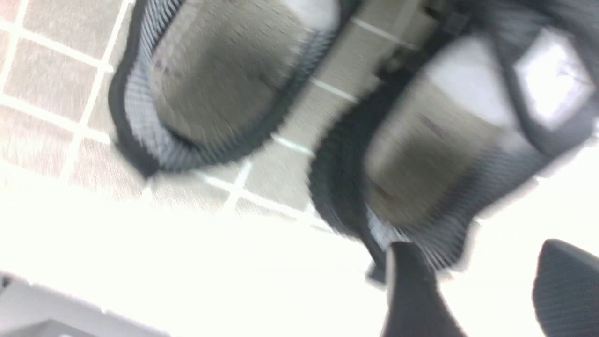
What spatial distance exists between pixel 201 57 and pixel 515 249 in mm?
216

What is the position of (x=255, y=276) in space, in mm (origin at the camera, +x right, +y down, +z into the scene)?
(-33, 62, 262)

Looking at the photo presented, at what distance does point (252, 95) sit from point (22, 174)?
0.149 m

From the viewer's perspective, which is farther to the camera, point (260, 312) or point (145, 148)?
point (260, 312)

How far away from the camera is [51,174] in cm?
24.9

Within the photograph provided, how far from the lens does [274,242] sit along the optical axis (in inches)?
10.20

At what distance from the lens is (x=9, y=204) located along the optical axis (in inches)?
9.90

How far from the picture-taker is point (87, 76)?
0.239m

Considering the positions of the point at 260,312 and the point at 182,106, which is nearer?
the point at 182,106

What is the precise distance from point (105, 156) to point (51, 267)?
0.078 m

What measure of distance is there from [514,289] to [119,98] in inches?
9.86

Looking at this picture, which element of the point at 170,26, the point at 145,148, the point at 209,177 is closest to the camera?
the point at 145,148

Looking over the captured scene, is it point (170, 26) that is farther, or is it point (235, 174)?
point (235, 174)

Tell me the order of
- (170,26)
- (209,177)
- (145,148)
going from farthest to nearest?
1. (209,177)
2. (170,26)
3. (145,148)

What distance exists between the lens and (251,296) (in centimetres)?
26.4

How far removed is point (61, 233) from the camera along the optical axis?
25.5 cm

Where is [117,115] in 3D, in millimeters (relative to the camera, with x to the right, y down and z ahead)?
(-66, -21, 146)

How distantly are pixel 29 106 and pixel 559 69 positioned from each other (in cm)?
26.3

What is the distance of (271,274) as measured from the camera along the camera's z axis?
0.262 meters

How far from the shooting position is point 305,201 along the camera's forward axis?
25.6cm

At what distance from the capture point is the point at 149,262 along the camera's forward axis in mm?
259

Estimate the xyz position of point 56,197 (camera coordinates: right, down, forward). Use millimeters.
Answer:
(-149, 12, 252)

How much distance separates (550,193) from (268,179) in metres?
0.171
